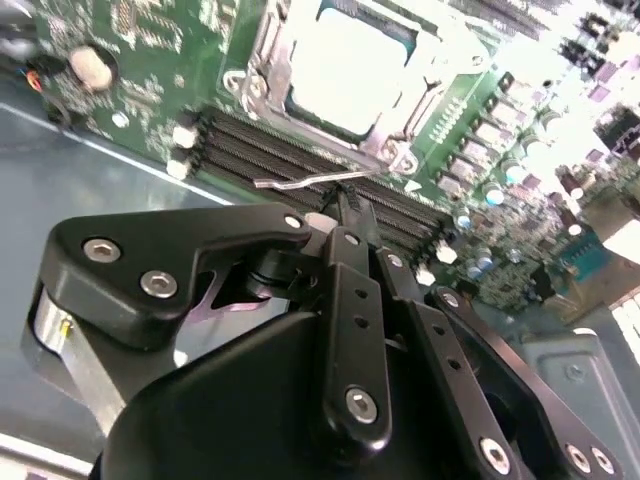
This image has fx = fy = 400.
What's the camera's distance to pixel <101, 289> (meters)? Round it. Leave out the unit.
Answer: 0.07
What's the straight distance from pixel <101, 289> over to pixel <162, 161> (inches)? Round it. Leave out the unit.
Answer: 7
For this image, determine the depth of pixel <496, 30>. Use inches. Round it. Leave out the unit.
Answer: 6
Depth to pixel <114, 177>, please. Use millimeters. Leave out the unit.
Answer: 208
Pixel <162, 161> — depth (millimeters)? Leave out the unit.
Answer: 226
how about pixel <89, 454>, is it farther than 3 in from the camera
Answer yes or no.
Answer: Yes.
